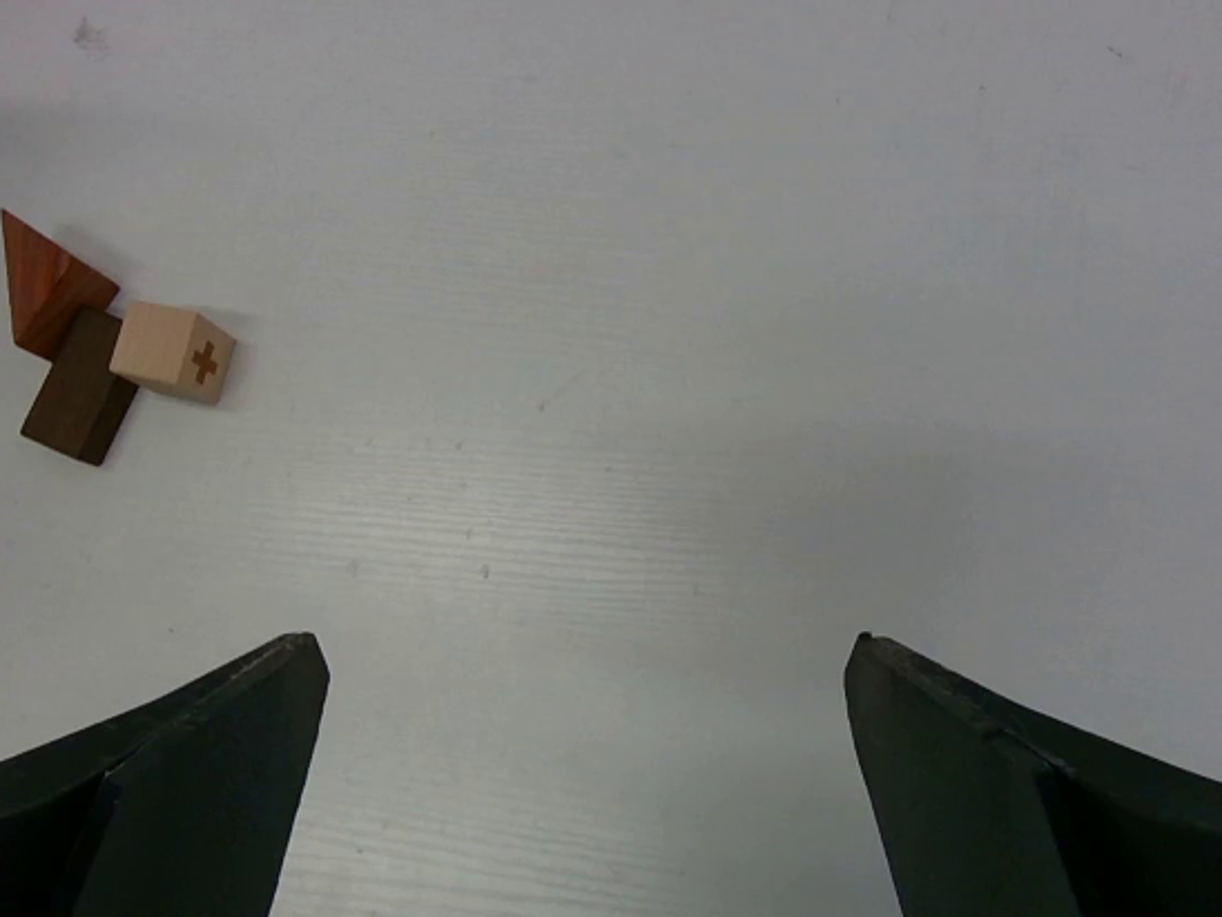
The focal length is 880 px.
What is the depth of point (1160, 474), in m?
0.319
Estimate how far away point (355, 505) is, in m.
0.347
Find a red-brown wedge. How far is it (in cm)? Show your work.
Location: (52, 280)
Opposite edges: (11, 322), (61, 249)
Size in the image = sqrt((61 - 11)**2 + (322 - 249)**2) = 88 px
Real size ~ 3.5 cm
Distance = focal length * real size / size in the image = 880 * 3.5 / 88 = 35.0 cm
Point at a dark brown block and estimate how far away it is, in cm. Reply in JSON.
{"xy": [81, 402], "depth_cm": 34.8}
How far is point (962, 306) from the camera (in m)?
0.334
